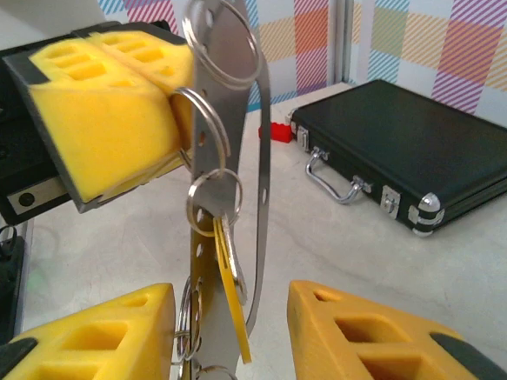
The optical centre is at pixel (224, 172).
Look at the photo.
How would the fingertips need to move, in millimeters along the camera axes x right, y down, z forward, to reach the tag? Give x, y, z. (1, 1, -2)
